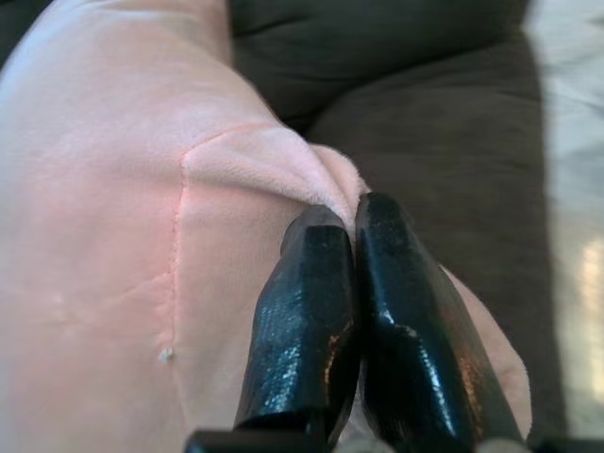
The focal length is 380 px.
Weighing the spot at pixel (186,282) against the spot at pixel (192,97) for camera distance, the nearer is the spot at pixel (186,282).
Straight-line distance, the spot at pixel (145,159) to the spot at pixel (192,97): 28 millimetres.
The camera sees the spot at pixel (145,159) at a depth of 112 millimetres.
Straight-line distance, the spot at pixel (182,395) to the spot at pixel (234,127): 71 millimetres.
